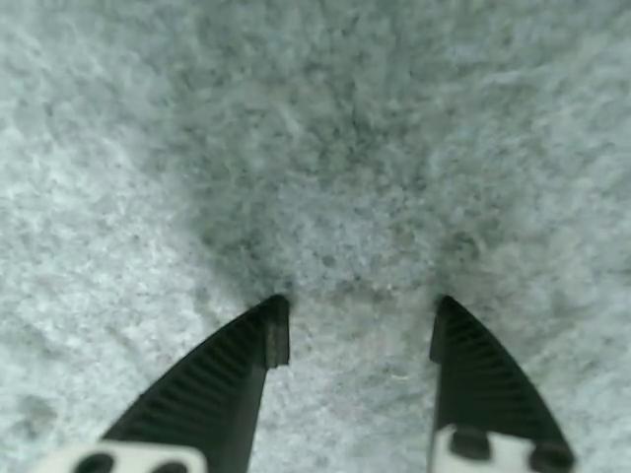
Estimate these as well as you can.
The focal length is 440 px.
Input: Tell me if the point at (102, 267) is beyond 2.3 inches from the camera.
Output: yep
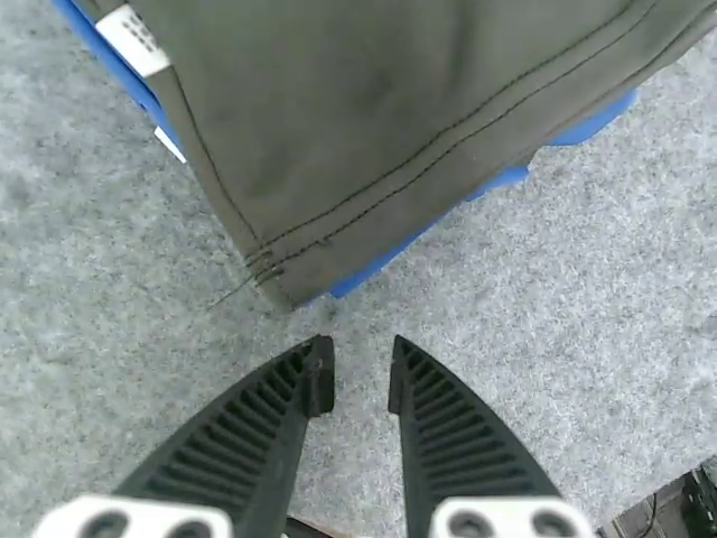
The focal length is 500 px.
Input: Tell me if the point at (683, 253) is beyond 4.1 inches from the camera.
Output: yep
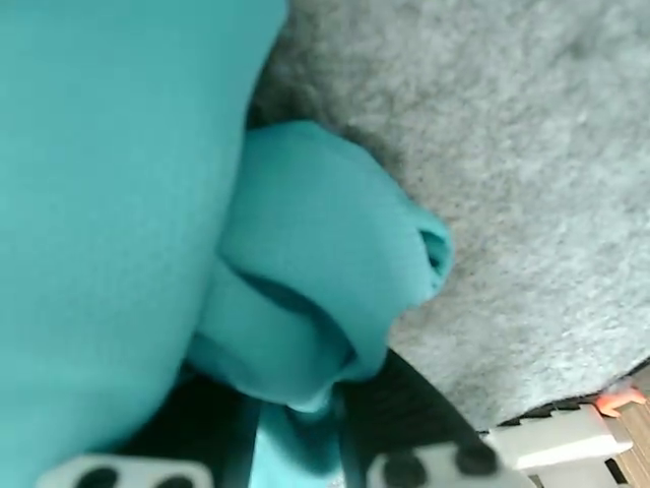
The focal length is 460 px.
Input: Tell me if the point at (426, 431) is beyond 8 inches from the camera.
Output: nope
